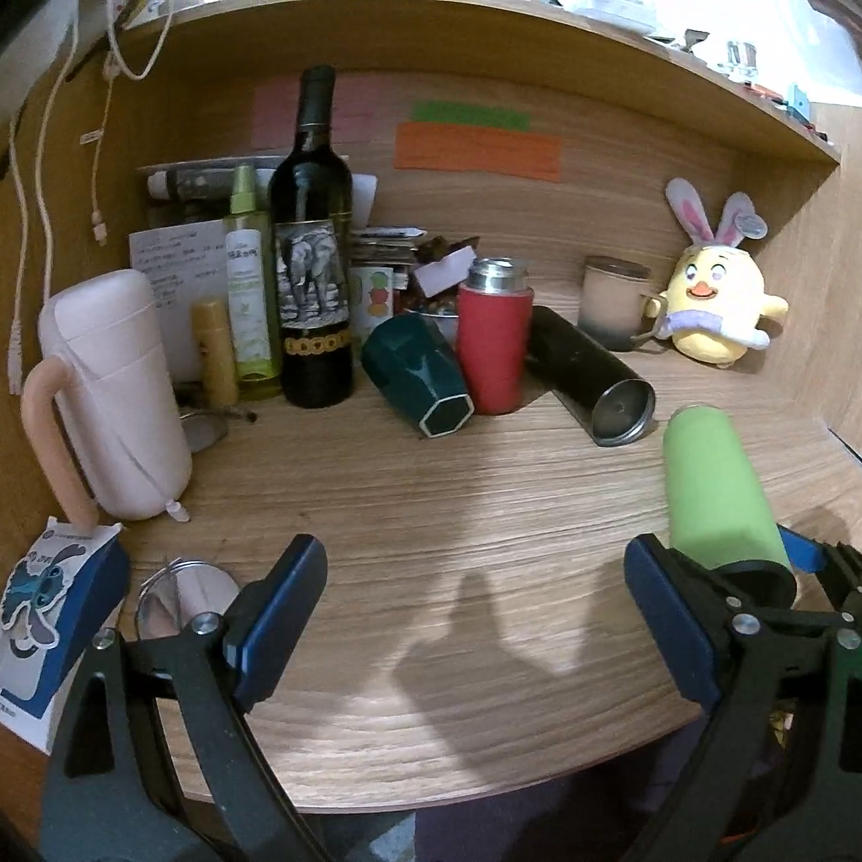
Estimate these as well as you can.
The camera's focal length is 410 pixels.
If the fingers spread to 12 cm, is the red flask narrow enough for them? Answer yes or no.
yes
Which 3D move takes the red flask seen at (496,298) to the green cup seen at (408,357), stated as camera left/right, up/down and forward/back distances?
left 6.6 cm, then down 4.4 cm, then forward 0.9 cm
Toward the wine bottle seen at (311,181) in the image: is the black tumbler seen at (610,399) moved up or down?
up
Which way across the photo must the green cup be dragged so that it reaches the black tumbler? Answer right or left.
right
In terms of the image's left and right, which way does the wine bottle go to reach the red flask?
right
